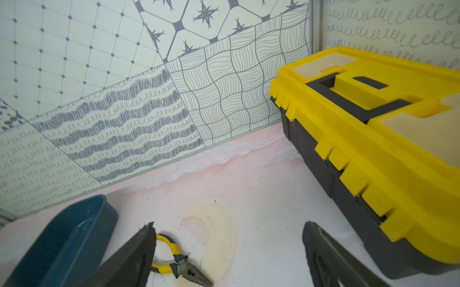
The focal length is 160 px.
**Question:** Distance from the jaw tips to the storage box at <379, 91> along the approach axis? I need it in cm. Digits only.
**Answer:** 15.2

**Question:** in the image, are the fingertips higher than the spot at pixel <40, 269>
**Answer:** yes

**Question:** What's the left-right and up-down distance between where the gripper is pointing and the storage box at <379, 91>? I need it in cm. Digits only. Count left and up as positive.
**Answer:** (-19.4, 4.8)

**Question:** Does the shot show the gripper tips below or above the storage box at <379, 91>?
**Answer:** below

